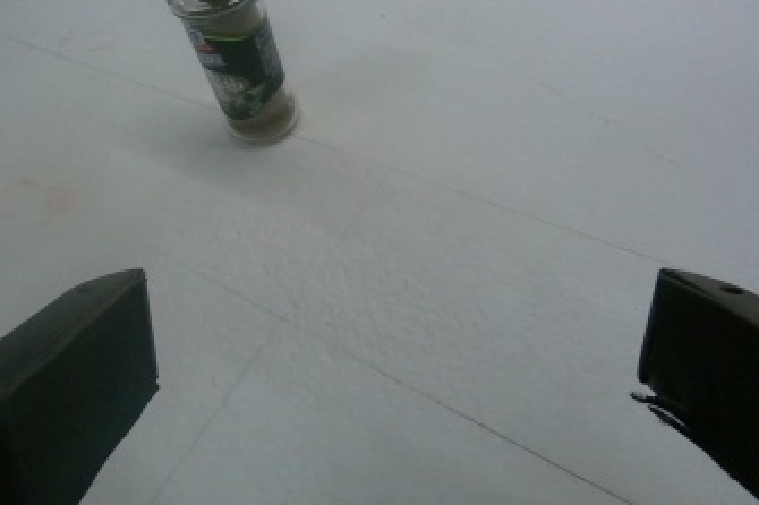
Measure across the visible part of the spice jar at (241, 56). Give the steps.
Real span: about 3.6 cm
Opposite edges: (202, 68), (276, 47)
Span in the image = sqrt((276 - 202)^2 + (68 - 47)^2) = 77 px
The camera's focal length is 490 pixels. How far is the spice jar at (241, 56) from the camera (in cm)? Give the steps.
Depth = focal length * real span / span in the image = 490 * 3.6 / 77 = 22.9 cm
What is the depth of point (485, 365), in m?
0.18
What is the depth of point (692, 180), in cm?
21.4
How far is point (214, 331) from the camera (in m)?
0.21
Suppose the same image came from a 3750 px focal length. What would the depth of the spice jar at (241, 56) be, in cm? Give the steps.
Depth = focal length * real span / span in the image = 3750 * 3.6 / 77 = 175.3 cm
